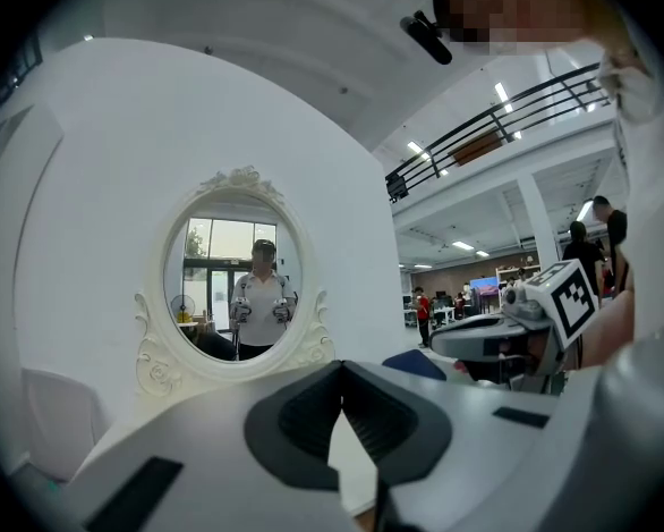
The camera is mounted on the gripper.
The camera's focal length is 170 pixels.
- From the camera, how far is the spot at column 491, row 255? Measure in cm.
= 438.2
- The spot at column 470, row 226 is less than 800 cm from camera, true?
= Yes.
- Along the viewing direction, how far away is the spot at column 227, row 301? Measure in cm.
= 48.3
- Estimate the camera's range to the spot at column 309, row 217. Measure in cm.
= 65.2
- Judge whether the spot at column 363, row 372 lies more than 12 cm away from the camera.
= No.
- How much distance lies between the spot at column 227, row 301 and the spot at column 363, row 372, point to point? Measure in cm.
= 52.6
